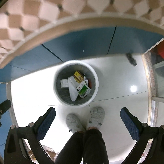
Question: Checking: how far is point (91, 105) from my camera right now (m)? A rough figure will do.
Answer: Around 0.62 meters

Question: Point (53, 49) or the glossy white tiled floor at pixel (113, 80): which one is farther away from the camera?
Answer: The glossy white tiled floor at pixel (113, 80)

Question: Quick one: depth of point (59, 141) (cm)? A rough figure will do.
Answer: Around 63 centimeters

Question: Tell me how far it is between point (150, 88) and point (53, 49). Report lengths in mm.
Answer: Around 852 millimeters

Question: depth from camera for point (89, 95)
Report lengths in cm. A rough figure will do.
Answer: Around 50 centimeters

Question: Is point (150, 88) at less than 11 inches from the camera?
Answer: Nope

